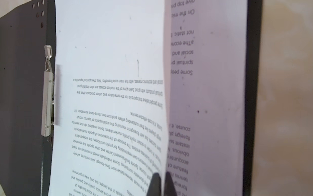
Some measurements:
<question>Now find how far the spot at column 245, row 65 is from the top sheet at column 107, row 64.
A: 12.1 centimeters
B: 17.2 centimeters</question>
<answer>A</answer>
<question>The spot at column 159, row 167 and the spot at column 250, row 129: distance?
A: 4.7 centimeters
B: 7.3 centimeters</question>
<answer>B</answer>
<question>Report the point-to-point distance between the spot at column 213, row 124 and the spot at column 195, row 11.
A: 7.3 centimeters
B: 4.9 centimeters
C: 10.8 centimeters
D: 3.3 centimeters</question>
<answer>A</answer>
